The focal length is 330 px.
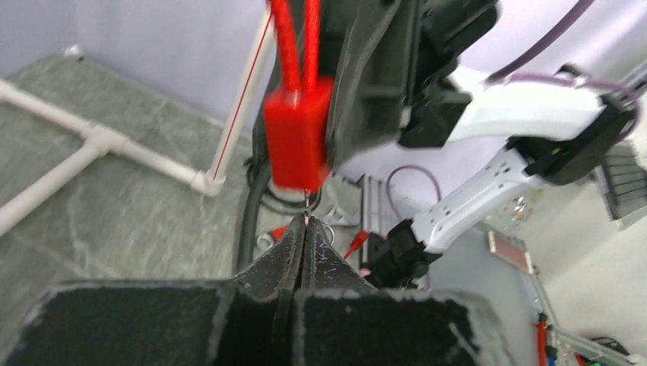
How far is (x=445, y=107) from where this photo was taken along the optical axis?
0.283 metres

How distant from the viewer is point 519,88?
1.060 feet

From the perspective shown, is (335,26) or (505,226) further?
(505,226)

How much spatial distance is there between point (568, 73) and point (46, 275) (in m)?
0.666

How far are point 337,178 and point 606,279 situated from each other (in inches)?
56.06

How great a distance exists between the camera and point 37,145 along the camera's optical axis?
0.506 meters

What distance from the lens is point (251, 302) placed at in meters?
0.040

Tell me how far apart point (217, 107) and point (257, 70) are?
0.391m

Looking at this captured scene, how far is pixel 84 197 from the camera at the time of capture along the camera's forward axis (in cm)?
48.7

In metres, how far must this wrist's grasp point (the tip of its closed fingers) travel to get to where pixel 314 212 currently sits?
0.543

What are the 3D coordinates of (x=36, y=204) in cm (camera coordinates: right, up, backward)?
(-38.5, -2.6, -43.8)

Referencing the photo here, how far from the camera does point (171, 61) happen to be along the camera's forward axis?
0.706 metres

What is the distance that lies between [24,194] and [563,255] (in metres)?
1.688

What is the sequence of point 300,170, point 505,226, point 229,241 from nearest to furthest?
point 300,170 < point 229,241 < point 505,226

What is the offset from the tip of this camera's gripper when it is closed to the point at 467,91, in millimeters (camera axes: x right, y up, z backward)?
(137, 103, -147)

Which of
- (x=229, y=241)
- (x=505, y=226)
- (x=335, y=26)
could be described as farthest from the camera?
(x=505, y=226)

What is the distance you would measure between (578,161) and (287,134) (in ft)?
1.376

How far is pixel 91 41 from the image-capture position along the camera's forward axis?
69.3cm

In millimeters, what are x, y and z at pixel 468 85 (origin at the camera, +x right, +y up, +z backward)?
(136, 92, -305)

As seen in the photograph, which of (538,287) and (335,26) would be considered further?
(538,287)

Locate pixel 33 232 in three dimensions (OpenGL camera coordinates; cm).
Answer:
(-37.9, -6.2, -42.7)

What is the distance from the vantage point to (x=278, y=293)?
66 mm

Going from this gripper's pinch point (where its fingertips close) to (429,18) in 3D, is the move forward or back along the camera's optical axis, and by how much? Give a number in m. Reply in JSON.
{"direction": "forward", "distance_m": 0.078}

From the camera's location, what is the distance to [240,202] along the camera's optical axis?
0.619 meters

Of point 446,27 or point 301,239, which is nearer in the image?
point 301,239

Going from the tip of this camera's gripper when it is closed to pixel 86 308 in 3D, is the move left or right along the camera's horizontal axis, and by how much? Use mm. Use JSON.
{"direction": "left", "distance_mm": 17}

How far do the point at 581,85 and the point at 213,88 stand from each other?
0.662m
